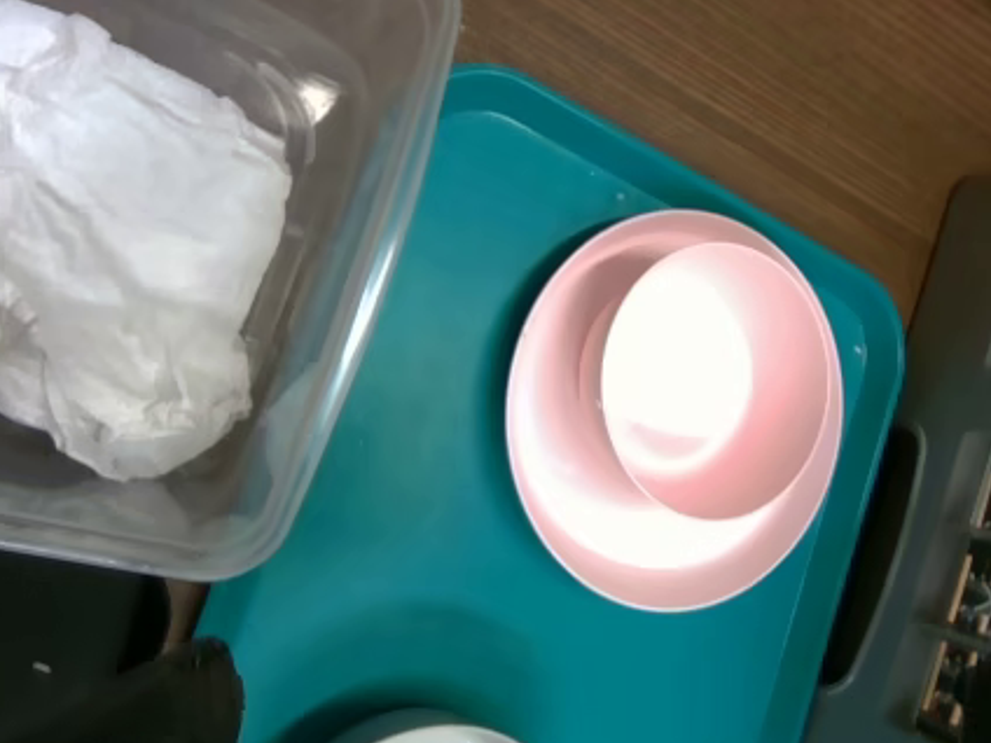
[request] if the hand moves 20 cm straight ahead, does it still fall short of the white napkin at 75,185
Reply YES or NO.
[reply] NO
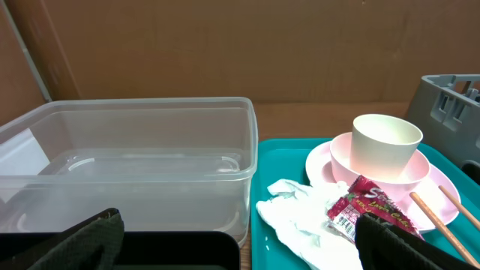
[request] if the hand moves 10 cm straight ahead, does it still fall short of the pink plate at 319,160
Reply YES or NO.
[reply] YES
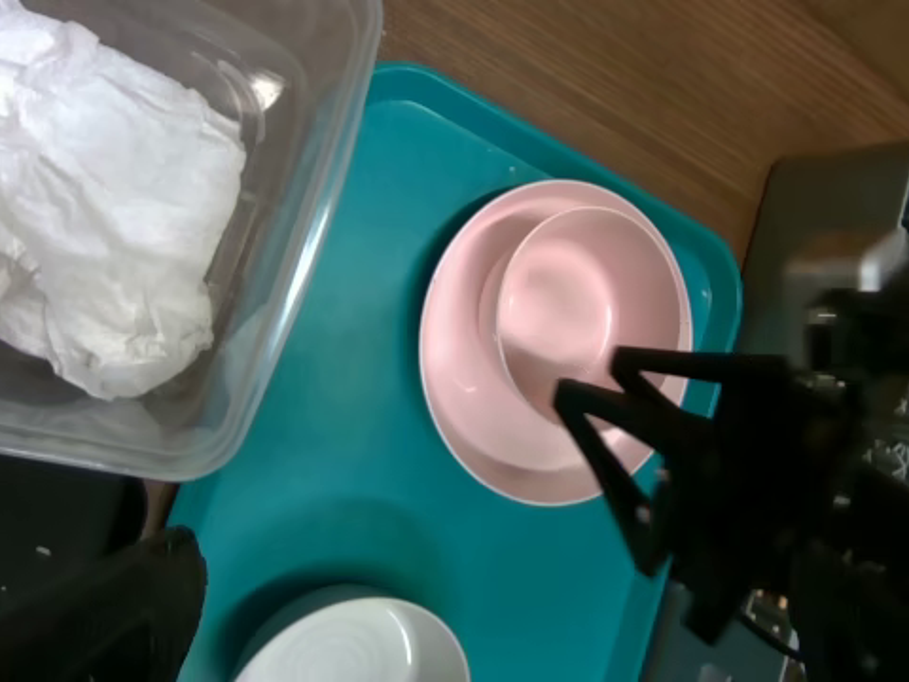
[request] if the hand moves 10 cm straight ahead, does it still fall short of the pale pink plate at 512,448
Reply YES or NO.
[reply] YES
